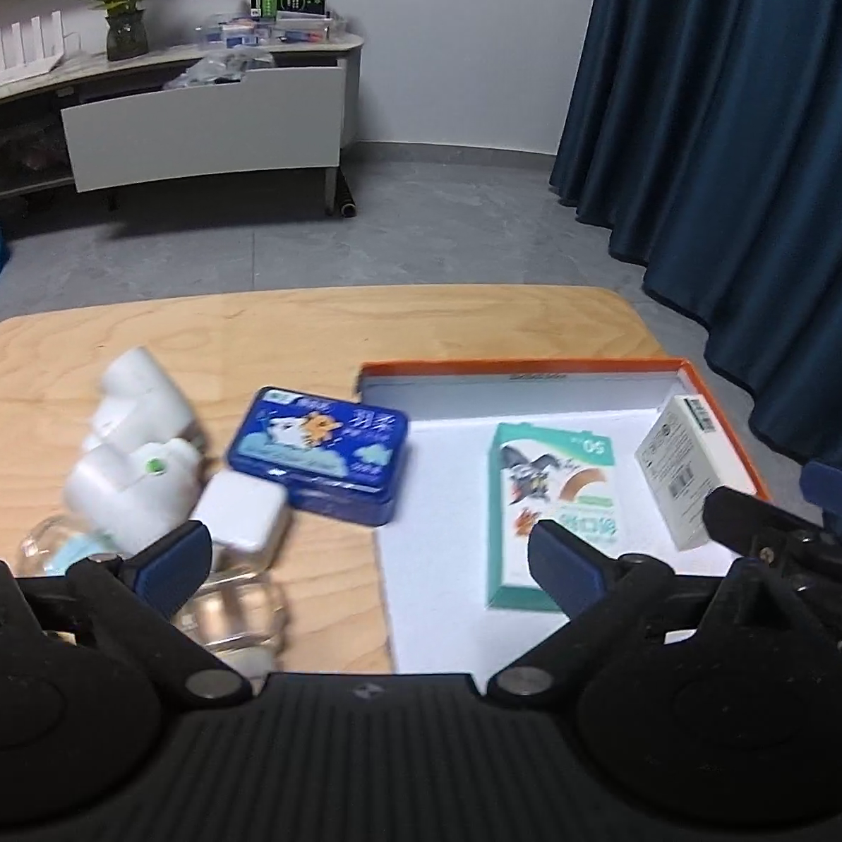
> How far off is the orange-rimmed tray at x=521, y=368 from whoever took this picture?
304 millimetres or so.
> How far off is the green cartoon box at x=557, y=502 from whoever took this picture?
253 millimetres or so.
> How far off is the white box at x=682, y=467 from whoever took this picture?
268 millimetres or so.
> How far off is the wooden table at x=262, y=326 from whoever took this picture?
382 millimetres or so.
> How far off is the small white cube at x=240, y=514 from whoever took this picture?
245 millimetres or so.
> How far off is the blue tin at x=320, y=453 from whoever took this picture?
266 millimetres or so.
